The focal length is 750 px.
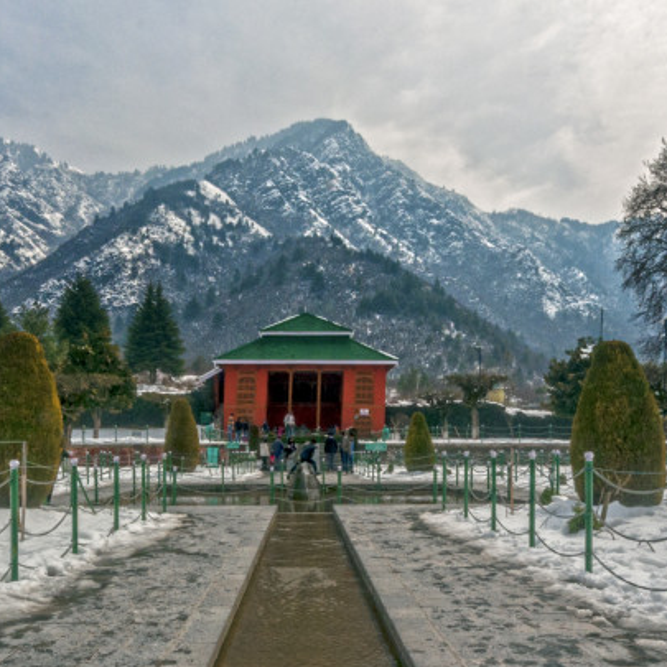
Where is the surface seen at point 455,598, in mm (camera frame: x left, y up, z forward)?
(-1247, -2727, 8054)

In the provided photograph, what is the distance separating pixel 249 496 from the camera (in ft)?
61.8

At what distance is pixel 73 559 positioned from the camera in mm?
9726

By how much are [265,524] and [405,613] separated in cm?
620

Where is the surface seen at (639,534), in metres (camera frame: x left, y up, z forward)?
(-4.39, -2.87, 11.27)

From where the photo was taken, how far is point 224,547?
1100cm

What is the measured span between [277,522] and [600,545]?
613 centimetres

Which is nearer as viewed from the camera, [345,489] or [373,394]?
[345,489]

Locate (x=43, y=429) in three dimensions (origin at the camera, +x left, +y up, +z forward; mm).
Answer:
(5211, -1710, 13370)

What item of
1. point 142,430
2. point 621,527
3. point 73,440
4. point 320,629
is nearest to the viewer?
point 320,629

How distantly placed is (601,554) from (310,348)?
106 feet

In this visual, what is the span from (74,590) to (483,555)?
536cm

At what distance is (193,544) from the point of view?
37.1 feet

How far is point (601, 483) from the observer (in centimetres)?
1323

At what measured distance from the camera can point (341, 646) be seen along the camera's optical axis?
270 inches

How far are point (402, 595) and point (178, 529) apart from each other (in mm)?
5851

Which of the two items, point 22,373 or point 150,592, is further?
point 22,373

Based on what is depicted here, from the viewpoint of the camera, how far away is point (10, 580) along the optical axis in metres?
8.36

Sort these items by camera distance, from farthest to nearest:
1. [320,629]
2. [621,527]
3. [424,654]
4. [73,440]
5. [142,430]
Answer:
1. [142,430]
2. [73,440]
3. [621,527]
4. [320,629]
5. [424,654]

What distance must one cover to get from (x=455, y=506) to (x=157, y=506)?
20.9 ft

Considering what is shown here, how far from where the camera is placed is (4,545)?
9966 mm

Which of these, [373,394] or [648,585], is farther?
[373,394]

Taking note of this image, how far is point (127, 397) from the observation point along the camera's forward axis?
34.7m
